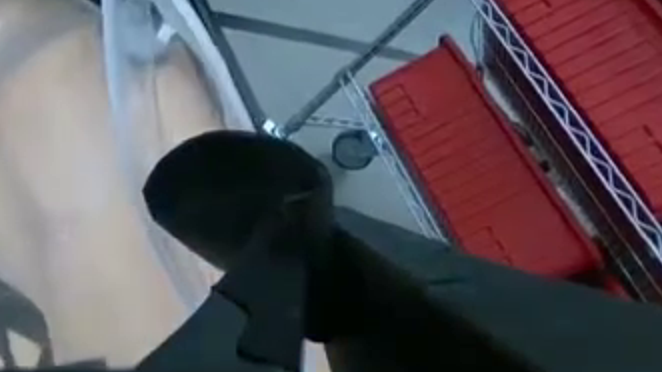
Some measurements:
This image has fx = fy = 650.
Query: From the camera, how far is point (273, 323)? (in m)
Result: Point (273, 323) sits 0.067 metres from the camera.
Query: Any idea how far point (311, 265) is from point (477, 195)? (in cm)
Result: A straight line from point (311, 265) to point (477, 195) would be 127.9 centimetres long.
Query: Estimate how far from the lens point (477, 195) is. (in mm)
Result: From the viewpoint of this photo, point (477, 195) is 1335 millimetres away.
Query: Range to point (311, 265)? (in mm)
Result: From where the picture was taken, point (311, 265) is about 88 millimetres away.
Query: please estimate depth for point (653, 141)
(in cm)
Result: Along the camera's viewing axis, point (653, 141) is 110.8 centimetres out.
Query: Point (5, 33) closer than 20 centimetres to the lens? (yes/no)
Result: no
